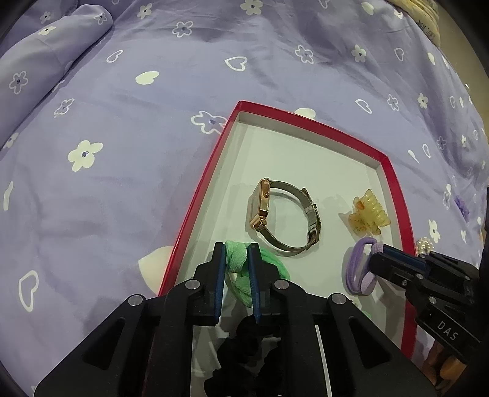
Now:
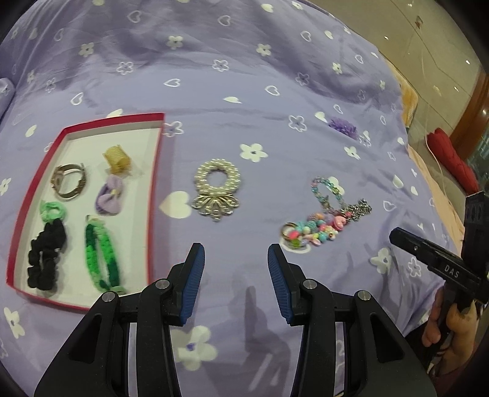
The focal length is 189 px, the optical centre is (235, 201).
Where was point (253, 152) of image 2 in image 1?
[433, 230]
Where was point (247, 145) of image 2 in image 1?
[430, 221]
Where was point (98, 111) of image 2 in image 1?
[280, 98]
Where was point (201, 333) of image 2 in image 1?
out of view
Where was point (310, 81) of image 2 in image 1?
[445, 148]
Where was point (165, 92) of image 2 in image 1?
[361, 116]
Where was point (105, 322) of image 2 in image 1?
on the gripper
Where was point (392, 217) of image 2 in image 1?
out of view
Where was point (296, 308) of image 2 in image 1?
on the gripper
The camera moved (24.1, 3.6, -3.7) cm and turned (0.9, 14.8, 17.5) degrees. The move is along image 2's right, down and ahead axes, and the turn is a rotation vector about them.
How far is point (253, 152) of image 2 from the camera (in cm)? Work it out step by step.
Same point in image 1: (433, 230)
Lens distortion: too large to triangulate
Depth by eye ≈ 28.6 cm
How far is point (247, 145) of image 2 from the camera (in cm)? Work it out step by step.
Same point in image 1: (430, 221)
Lens distortion: too large to triangulate
Depth by eye ≈ 29.3 cm
